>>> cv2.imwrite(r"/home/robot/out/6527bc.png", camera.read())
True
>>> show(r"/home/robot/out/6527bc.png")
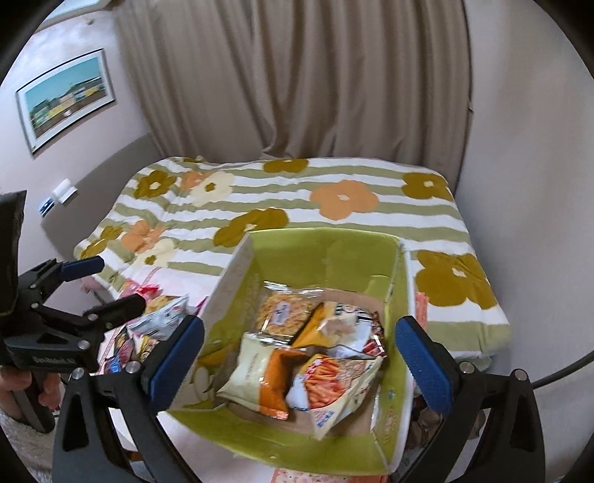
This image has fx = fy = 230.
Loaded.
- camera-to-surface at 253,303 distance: 366 millimetres
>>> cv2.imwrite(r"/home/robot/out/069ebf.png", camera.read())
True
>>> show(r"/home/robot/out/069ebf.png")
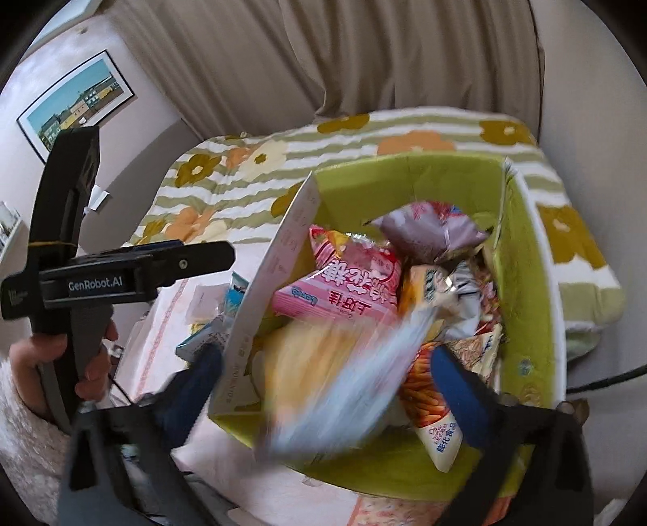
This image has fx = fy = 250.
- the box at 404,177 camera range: 271 millimetres
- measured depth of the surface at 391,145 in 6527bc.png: 1184 millimetres
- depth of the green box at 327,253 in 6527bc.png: 364 millimetres
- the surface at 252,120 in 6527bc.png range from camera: 1233 millimetres
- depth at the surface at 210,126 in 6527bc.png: 1336 millimetres
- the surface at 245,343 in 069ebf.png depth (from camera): 212 millimetres
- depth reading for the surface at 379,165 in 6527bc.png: 1059 millimetres
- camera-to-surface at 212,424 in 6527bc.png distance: 205 millimetres
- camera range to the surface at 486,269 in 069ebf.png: 229 millimetres
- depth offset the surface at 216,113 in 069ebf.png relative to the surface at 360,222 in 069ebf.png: 977 millimetres
